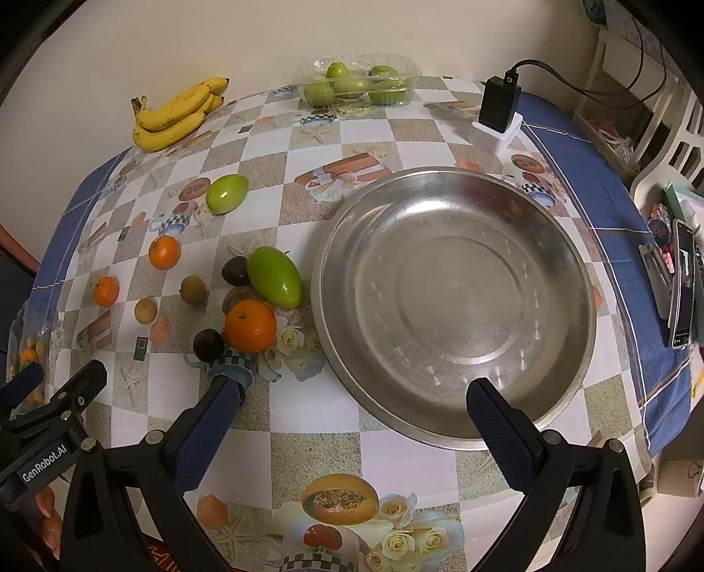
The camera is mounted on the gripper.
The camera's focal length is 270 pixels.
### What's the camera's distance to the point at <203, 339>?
19.0 centimetres

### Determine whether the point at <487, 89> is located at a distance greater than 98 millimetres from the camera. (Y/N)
Y

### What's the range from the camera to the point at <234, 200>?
25.0 centimetres

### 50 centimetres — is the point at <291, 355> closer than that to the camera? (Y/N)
Y

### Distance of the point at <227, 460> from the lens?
16.9 centimetres

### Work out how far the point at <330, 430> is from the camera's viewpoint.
17.6 centimetres

